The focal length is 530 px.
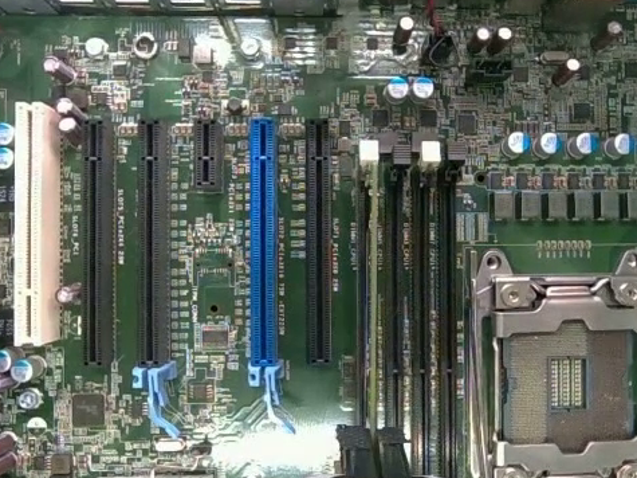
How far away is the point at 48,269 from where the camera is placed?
0.197 metres

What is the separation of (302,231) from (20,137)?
4.16 inches

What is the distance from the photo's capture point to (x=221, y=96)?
206 millimetres

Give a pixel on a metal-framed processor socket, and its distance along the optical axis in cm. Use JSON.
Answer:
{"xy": [574, 381], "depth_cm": 19.7}

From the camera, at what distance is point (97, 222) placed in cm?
20.1

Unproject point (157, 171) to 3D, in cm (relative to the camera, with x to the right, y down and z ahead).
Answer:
(-6.1, -2.6, 20.3)

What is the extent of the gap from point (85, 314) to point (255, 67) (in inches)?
4.44

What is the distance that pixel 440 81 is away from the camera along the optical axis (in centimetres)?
20.5

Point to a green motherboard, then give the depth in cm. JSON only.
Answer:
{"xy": [220, 241], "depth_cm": 20.4}

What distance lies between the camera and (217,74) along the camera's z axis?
8.12 inches

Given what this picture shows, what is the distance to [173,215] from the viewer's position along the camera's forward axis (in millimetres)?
204

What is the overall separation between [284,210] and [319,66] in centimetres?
5.7

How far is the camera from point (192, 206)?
205 millimetres

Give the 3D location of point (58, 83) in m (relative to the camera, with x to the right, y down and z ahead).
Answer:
(-0.099, -0.059, 0.206)

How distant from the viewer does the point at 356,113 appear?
0.205 m

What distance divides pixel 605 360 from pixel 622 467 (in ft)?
0.136
